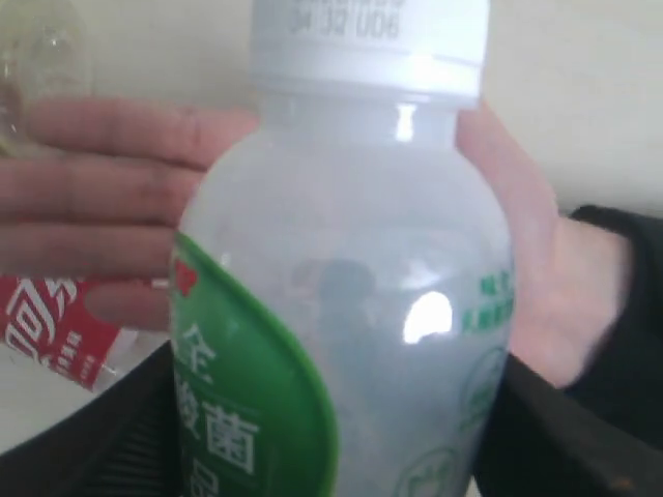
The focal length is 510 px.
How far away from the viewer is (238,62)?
0.748 feet

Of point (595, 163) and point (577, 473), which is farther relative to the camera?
point (595, 163)

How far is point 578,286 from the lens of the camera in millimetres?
163

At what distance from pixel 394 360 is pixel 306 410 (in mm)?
13

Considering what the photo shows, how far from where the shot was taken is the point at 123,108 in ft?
0.425

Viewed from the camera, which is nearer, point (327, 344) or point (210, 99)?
point (327, 344)

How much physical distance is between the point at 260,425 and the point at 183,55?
0.197 meters

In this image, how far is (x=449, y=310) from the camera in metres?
0.068

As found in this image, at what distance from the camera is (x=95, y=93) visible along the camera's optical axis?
229 millimetres

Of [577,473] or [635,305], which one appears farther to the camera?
[635,305]

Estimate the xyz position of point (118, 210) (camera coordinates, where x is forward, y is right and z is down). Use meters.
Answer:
(0.133, -0.054, -0.004)

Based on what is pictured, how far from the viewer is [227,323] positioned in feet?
0.221

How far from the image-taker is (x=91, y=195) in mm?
131

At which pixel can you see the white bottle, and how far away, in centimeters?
[363,311], 6.5 centimeters

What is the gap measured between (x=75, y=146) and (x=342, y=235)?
0.095m

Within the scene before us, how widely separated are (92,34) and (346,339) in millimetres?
214

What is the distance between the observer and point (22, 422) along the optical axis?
0.256 metres

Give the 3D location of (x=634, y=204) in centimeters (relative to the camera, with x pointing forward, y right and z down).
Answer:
(24.5, 14.5, -1.1)
